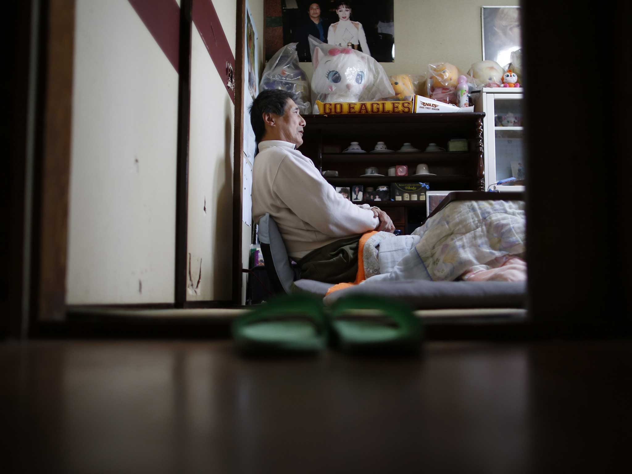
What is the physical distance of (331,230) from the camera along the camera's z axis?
1.84 meters

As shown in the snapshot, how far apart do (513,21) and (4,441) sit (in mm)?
4215

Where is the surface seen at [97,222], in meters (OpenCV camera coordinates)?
(-0.43, -0.03, 0.93)

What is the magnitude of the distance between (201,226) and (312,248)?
1.51 feet

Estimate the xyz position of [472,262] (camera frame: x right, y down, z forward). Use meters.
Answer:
(0.46, 0.07, 1.37)

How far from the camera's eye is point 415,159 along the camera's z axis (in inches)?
135

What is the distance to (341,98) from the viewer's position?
127 inches

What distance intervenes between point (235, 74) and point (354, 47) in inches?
61.8

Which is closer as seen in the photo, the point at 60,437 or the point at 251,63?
the point at 60,437

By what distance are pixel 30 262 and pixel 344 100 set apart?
2.88 meters

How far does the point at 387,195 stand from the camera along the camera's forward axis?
331 cm

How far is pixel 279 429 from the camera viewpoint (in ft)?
1.02

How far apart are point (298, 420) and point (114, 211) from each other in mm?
821

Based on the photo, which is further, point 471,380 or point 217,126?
point 217,126

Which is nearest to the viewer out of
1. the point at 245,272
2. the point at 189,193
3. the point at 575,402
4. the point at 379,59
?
the point at 575,402

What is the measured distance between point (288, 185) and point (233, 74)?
84 cm

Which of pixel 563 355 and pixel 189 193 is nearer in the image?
pixel 563 355

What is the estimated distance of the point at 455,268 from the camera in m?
1.39

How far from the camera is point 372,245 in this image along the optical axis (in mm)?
1733

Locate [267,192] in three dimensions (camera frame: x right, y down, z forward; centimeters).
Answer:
(-20, -19, 197)

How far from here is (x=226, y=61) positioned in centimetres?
220

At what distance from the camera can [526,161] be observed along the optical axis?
568 millimetres

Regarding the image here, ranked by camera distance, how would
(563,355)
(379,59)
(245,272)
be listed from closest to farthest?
(563,355) → (245,272) → (379,59)
